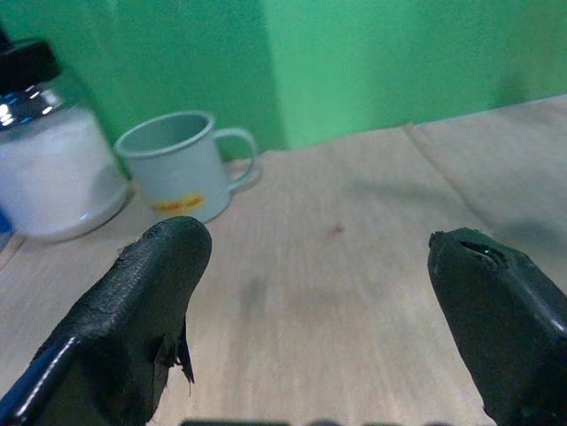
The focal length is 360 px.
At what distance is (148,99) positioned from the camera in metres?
0.356

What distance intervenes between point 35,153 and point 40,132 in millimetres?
17

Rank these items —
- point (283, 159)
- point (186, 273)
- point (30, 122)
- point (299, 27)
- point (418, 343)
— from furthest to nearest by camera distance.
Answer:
point (283, 159) > point (299, 27) > point (30, 122) > point (418, 343) > point (186, 273)

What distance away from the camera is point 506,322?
0.069 meters

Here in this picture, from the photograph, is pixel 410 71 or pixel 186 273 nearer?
pixel 186 273

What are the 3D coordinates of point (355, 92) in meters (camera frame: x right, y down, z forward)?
(0.072, -0.127, 0.378)

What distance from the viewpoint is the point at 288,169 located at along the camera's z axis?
36.9 cm

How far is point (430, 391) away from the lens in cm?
17.9

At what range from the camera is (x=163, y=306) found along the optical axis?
0.074 metres

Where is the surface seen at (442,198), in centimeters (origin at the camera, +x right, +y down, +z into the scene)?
(12.8, -1.3, 29.6)

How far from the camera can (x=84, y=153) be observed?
31.7 centimetres

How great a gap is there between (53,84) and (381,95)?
1.009 ft

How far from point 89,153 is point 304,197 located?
0.198 metres

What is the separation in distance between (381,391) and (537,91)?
39.2 centimetres

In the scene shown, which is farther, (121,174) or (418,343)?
(121,174)

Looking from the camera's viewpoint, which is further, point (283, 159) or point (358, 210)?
point (283, 159)

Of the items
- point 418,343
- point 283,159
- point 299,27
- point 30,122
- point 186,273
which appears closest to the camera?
point 186,273

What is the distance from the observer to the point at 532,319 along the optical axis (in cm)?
6.3

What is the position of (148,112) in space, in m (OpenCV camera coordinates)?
(-0.140, -0.103, 0.363)

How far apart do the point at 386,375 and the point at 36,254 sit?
1.023ft

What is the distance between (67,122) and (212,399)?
25.7 centimetres

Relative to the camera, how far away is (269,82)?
361 mm

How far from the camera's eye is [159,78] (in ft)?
1.132
